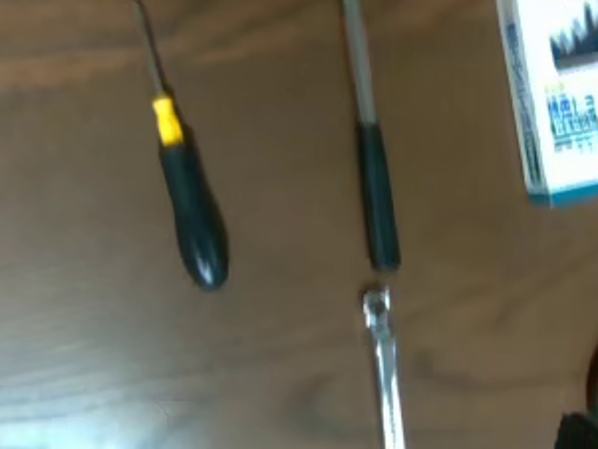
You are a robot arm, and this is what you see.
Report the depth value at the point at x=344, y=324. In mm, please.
roughly 365 millimetres
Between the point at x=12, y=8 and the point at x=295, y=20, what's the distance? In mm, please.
roughly 145 millimetres
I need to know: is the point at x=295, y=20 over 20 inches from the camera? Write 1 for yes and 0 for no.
0
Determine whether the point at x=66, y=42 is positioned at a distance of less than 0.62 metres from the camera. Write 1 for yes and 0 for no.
1
